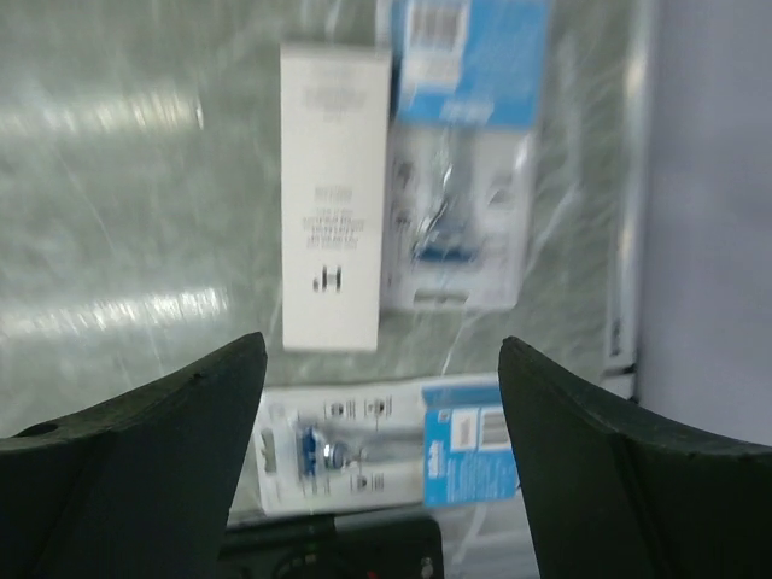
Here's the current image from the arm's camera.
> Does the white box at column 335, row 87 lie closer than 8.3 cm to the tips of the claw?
No
